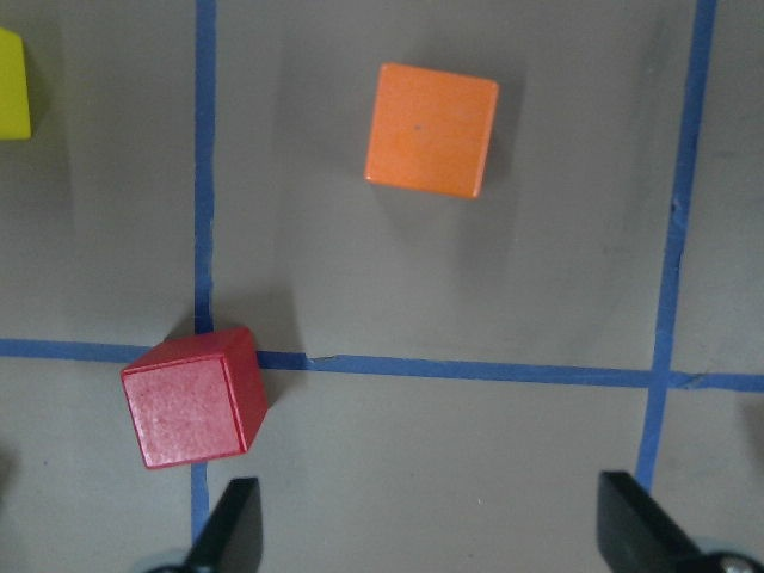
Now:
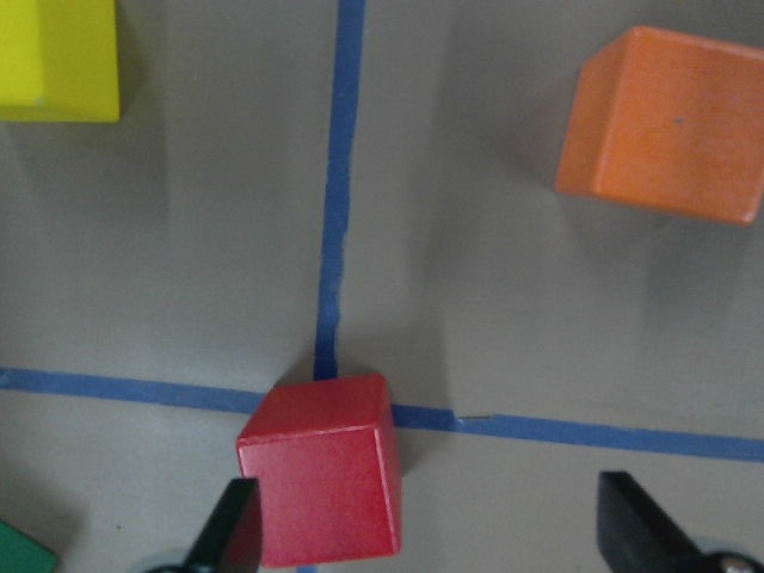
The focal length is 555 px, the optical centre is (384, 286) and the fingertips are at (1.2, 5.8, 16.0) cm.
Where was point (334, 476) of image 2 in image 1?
[194, 394]
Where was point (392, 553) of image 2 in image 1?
[243, 452]
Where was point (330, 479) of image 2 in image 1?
[192, 397]
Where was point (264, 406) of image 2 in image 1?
[151, 352]
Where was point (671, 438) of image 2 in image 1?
[473, 367]
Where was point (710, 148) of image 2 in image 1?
[442, 145]
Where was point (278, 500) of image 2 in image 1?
[154, 415]
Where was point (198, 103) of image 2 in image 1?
[92, 122]
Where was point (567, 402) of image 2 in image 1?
[392, 343]
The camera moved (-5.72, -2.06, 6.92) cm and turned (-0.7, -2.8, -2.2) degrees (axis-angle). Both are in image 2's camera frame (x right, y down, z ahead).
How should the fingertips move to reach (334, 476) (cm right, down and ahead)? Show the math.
In image 1: (194, 394)
Lens distortion: small
With the camera's turn undone = (194, 394) rotated by (0.7, 2.8, 2.2) degrees = (220, 379)
Disparity in x = 220 - 334 = -114 px
Pixels from centre = 220 - 384 = -164 px
Depth = (focal length * move right - pixels from centre * move ahead) / disparity = (555 * (-5.72) - (-164) * 6.92) / (-114) = (-3174.6 - (-1134.88)) / (-114) = -2039.72 / (-114) = 17.9 cm
Right of the camera = (x - centre x) * depth / focal length = (334 - 384) * 17.9 / 555 = -1.6 cm
Down from the camera = (y - centre y) * depth / focal length = (476 - 286) * 17.9 / 555 = 6.1 cm
From the fingertips = (right, down, depth) - fingertips = (-1.6, 6.1, 17.9) - (1.2, 5.8, 16.0) = (-2.8, 0.3, 1.9) cm
If I closed now, would that point be between the fingertips? no
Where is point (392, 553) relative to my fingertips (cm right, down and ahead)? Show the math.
In image 1: (243, 452)
Lens distortion: small
With the camera's turn undone = (243, 452) rotated by (0.7, 2.8, 2.2) degrees = (266, 438)
Disparity in x = 266 - 392 = -126 px
Pixels from centre = 266 - 384 = -118 px
Depth = (focal length * move right - pixels from centre * move ahead) / disparity = (555 * (-5.72) - (-118) * 6.92) / (-126) = (-3174.6 - (-816.56)) / (-126) = -2358.04 / (-126) = 18.7 cm
Right of the camera = (x - centre x) * depth / focal length = (392 - 384) * 18.7 / 555 = 0.3 cm
Down from the camera = (y - centre y) * depth / focal length = (553 - 286) * 18.7 / 555 = 9.0 cm
From the fingertips = (right, down, depth) - fingertips = (0.3, 9.0, 18.7) - (1.2, 5.8, 16.0) = (-0.9, 3.2, 2.7) cm
If I closed now, would that point be between the fingertips? no
